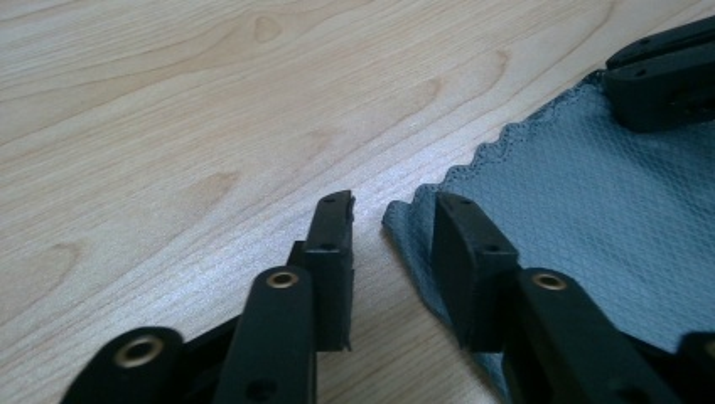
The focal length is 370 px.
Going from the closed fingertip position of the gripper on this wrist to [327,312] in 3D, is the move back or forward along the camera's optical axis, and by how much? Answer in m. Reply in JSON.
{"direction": "back", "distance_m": 0.037}

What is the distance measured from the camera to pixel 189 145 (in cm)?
12.7

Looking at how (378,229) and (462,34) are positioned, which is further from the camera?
(462,34)

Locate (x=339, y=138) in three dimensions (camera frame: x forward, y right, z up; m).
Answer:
(0.130, -0.006, 0.023)

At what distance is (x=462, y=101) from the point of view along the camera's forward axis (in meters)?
0.138

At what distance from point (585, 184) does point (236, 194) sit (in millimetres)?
118

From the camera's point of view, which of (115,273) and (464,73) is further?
(464,73)

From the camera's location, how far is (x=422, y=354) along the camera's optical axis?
0.101 metres

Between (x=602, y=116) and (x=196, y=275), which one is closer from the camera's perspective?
(x=196, y=275)

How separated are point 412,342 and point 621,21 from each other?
6.57 inches

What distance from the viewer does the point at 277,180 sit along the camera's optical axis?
0.400ft

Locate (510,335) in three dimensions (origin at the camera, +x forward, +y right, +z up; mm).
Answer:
(69, 29, -25)

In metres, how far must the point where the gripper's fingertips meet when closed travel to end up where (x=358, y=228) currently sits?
0.010

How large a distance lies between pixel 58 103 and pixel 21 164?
2.6cm

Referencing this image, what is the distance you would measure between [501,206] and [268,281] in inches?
3.28

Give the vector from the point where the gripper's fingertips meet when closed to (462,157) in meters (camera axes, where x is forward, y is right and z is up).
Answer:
(0.015, 0.027, 0.023)

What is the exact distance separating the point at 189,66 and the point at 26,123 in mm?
59

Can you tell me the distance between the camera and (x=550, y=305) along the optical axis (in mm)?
61

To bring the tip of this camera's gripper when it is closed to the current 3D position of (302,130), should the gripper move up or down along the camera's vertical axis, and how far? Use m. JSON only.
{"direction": "up", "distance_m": 0.033}

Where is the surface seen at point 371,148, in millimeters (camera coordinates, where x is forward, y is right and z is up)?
(128, 5, 19)

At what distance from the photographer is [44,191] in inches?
4.63

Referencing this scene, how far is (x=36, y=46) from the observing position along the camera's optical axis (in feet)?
0.470

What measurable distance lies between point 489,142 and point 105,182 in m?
0.132

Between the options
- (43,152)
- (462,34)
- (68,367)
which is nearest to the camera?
(68,367)

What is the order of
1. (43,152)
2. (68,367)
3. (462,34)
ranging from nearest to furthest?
(68,367) → (43,152) → (462,34)

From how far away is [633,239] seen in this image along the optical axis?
116mm

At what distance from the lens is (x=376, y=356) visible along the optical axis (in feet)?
0.329
